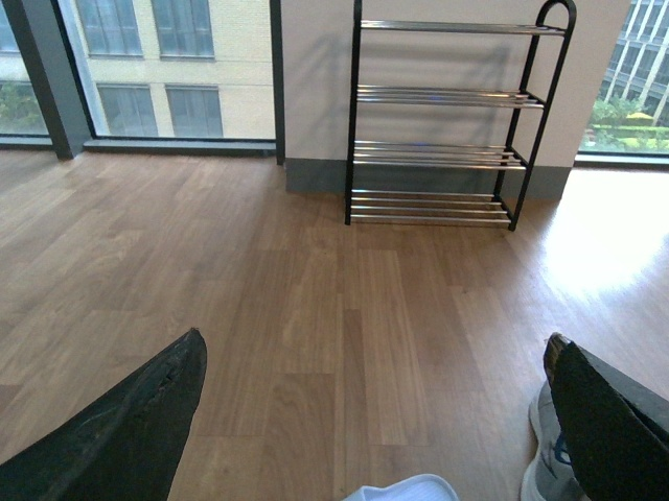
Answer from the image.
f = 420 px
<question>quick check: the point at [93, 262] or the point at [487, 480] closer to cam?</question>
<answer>point at [487, 480]</answer>
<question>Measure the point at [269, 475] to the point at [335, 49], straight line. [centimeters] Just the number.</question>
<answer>101</answer>
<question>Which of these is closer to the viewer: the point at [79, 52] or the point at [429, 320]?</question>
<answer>point at [429, 320]</answer>
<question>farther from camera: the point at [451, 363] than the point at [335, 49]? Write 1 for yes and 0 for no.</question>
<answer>0</answer>
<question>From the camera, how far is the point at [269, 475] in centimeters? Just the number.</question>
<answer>59</answer>
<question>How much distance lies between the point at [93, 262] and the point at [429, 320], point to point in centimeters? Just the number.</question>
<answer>82</answer>
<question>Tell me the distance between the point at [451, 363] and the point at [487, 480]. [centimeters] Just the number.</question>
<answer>22</answer>
